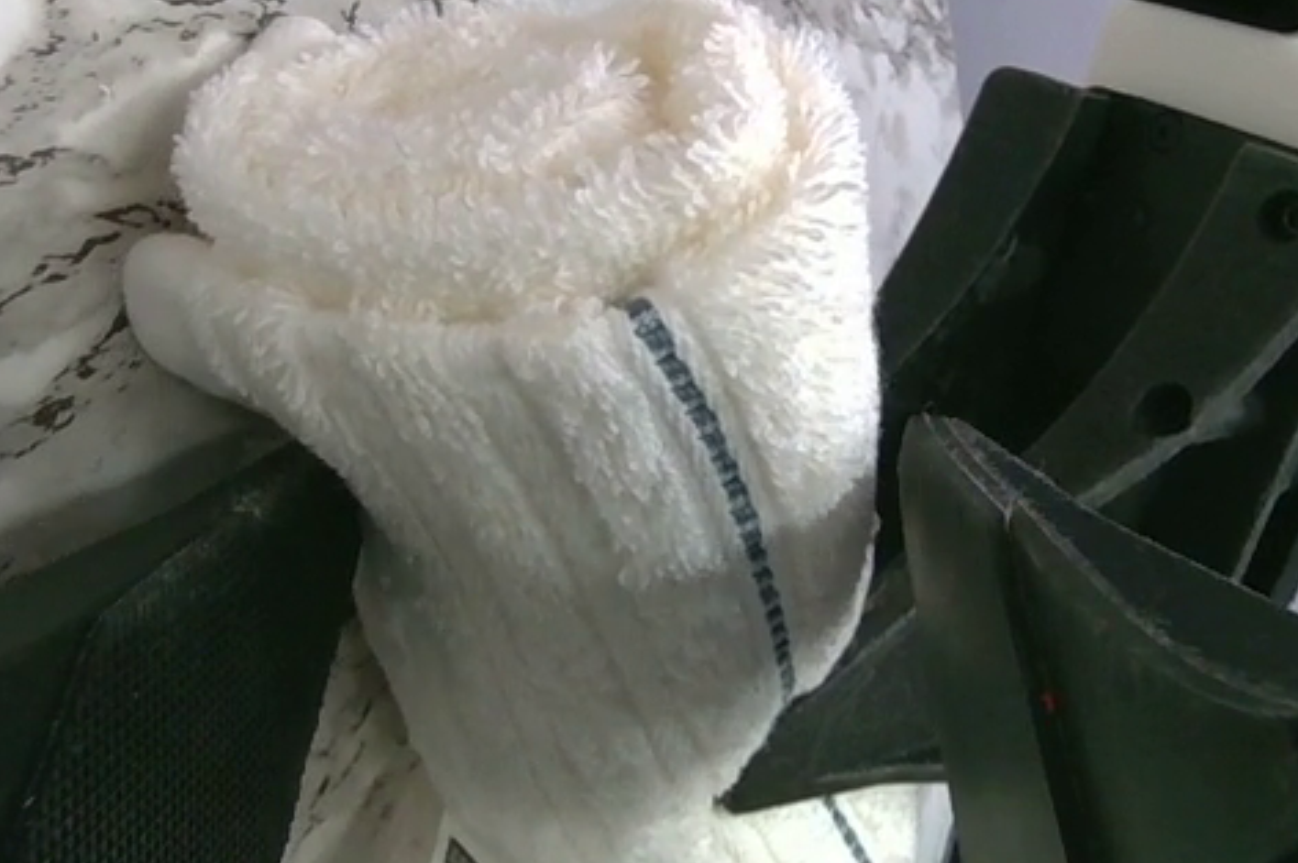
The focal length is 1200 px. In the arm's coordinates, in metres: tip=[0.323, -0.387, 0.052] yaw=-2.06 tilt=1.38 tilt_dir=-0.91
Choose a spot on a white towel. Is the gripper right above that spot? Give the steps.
White towel: pixel (518, 281)
Where the gripper would land: (628, 443)
Offset right in the picture ≈ -0.041 m
Offset up in the picture ≈ 0.011 m
Picture right, in the arm's axes = (cos(yaw), sin(yaw)) = (cos(-2.06), sin(-2.06)) = (-0.470, -0.883)
Picture up, in the arm's axes = (-sin(yaw), cos(yaw)) = (0.883, -0.470)
Move = offset right × picture right + offset up × picture up = -0.041 × (-0.470, -0.883) + 0.011 × (0.883, -0.470) = (0.029, 0.031) m
Goal = tip + move = (0.323, -0.387) + (0.029, 0.031) = (0.352, -0.356) m
Length of the move = √(0.029² + 0.031²) = 0.042 m
Lined up (within 0.02 m)? 0.042 ≥ 0.02, so no
